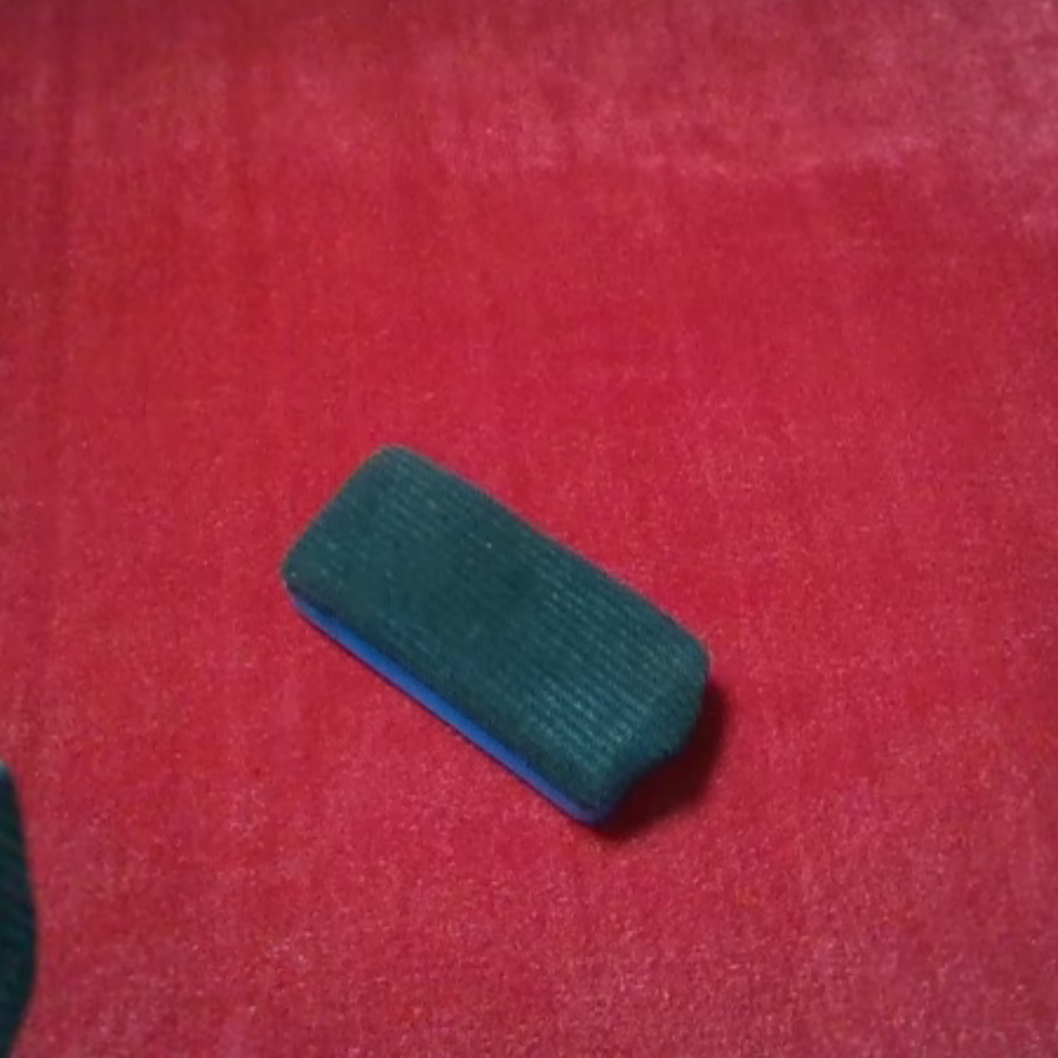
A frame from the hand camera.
Q: From the image, estimate how long the sponge block at <497, 631> really is. Use a full sentence.
A: Measured end to end, the sponge block at <497, 631> is approximately 11.5 cm.
Q: Is the sponge block at <497, 631>'s width under 9 cm?
A: yes
Q: distance from camera to the sponge block at <497, 631>? Use a full sentence.
A: Measured from the camera, the sponge block at <497, 631> is 37.2 cm away.
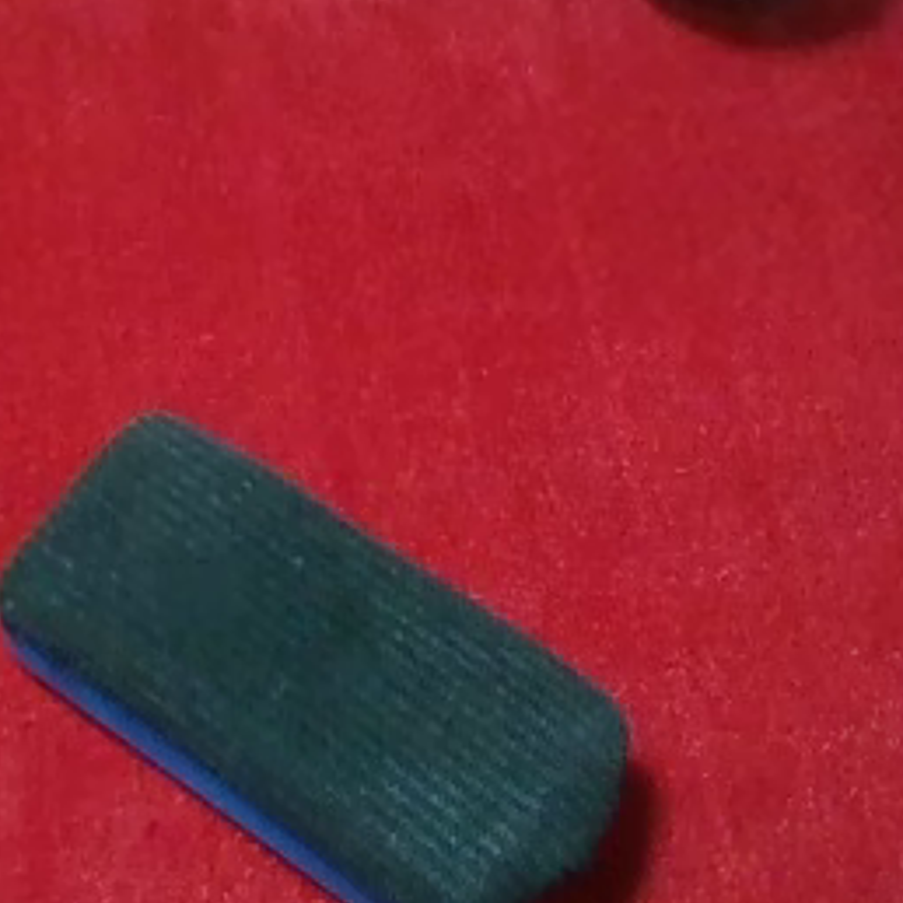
Q: From the image, estimate how long the dark sponge block at <316, 684> really is. Use a full sentence.
A: Measured end to end, the dark sponge block at <316, 684> is approximately 11.6 cm.
Q: Is the dark sponge block at <316, 684>'s width under 3 cm?
A: no
Q: distance from camera to the dark sponge block at <316, 684>? Use a full sentence.
A: Measured from the camera, the dark sponge block at <316, 684> is 37.2 cm away.
